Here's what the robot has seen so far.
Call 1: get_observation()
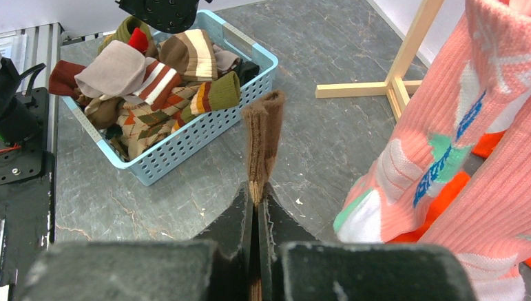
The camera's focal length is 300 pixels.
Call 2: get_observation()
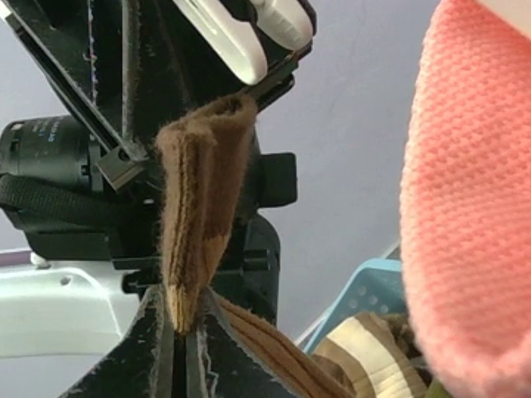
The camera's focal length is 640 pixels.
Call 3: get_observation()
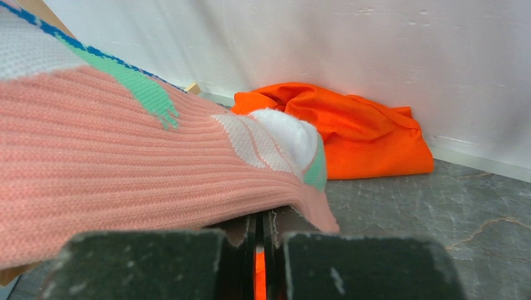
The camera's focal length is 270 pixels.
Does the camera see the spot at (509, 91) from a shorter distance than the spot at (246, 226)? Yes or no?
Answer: No
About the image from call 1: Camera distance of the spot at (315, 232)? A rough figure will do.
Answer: Close to 419 mm.
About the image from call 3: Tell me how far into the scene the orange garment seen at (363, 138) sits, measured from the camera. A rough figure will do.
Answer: Close to 387 mm.
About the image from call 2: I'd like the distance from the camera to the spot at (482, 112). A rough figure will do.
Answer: Somewhere near 151 mm.
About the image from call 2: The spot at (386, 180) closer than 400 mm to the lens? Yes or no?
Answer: No
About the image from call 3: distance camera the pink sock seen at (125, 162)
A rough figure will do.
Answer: Close to 78 mm.
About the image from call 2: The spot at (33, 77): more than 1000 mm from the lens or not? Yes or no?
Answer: No
